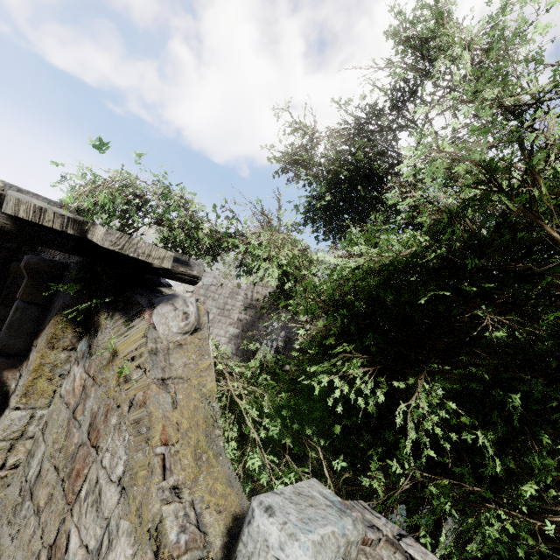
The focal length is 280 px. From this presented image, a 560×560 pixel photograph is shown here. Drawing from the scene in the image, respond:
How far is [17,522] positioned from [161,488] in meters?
2.26

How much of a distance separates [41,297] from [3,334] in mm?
626

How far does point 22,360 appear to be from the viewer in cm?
351

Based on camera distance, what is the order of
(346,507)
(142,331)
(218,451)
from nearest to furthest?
(346,507) → (218,451) → (142,331)

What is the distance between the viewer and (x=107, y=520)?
2127mm

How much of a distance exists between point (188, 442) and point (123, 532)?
0.66 m

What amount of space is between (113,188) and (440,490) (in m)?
4.18

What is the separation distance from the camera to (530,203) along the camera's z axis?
1584 millimetres

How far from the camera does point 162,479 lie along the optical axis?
2.05 meters

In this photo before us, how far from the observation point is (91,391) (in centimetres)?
302

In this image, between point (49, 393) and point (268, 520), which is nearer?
point (268, 520)

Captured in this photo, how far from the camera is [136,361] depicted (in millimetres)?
2596

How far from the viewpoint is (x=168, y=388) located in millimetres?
2518

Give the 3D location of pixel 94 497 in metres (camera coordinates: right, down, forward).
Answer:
(-1.54, 1.80, 2.32)

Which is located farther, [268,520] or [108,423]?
[108,423]

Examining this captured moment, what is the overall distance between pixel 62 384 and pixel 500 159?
16.1ft

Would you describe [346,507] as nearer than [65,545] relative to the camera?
Yes

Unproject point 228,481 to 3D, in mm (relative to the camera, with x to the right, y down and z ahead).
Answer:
(-407, 1605, 2229)

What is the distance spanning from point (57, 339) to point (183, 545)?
2736mm

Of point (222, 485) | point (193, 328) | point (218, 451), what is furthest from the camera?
point (193, 328)

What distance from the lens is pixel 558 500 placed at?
303 centimetres

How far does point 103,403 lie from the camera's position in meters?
2.79

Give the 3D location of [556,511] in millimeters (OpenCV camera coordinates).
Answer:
(2681, 2241, 2711)
